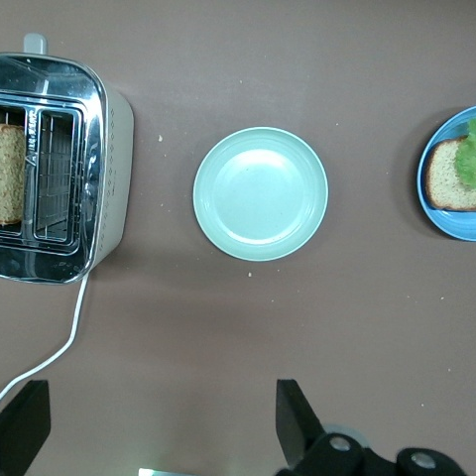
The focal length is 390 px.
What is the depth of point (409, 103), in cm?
55.9
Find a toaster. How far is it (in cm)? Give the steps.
Location: (76, 119)
Endpoints: (49, 56), (49, 283)
Size in the image = 283 - 56 = 227 px
Actual size ≈ 24.4 cm
Depth = focal length * actual size / size in the image = 390 * 24.4 / 227 = 41.9 cm
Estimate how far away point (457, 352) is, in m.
0.630
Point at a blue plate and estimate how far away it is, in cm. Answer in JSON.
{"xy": [464, 225], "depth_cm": 57.7}
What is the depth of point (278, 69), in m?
0.556
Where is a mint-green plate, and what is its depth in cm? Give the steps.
Location: (261, 185)
Endpoints: (193, 193), (327, 193)
Size in the image = 327 - 193 = 134 px
Actual size ≈ 19.8 cm
Depth = focal length * actual size / size in the image = 390 * 19.8 / 134 = 57.6 cm
